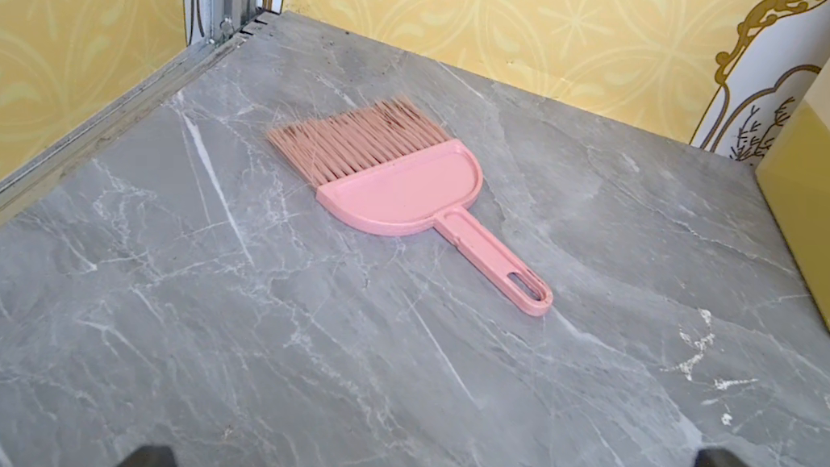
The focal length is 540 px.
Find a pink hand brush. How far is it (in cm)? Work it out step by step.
Pixel: (394, 178)
Edge pixels: (320, 120), (551, 295)
Apparent size = √((551 − 320)² + (295 − 120)²) = 290 px
True size ≈ 19.4 cm
Depth = focal length × true size ÷ apparent size = 540 × 19.4 ÷ 290 = 36.1 cm
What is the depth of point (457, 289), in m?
0.301
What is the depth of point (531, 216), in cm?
37.1
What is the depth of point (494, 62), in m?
0.541
